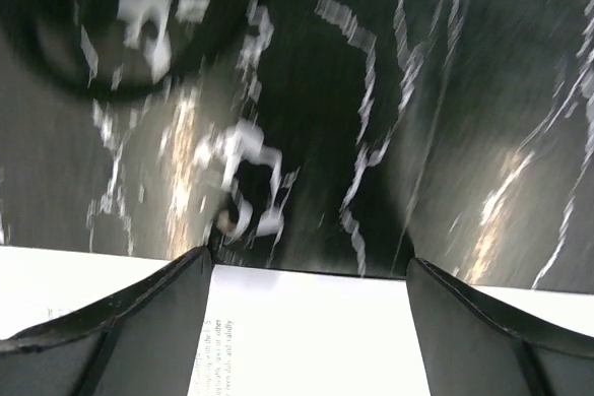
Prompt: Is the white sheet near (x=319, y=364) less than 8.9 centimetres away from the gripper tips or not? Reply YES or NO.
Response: YES

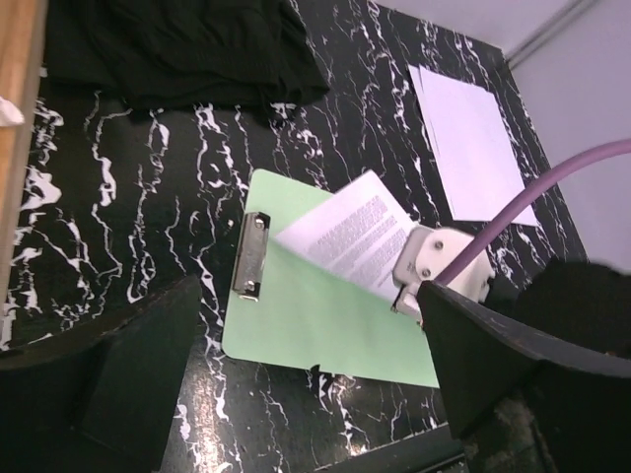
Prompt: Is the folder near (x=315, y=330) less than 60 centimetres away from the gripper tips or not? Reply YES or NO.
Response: YES

